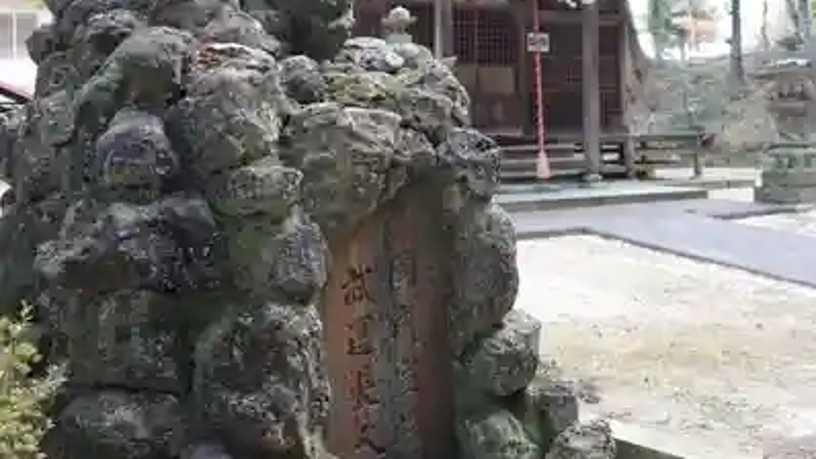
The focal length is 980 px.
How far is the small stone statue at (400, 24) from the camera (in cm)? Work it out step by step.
Opposite edges: (398, 5), (398, 43)
Real size ≈ 27.0 cm
Size in the image = 43 - 5 = 38 px
Depth = focal length × real size / size in the image = 980 × 27.0 / 38 = 696.3 cm
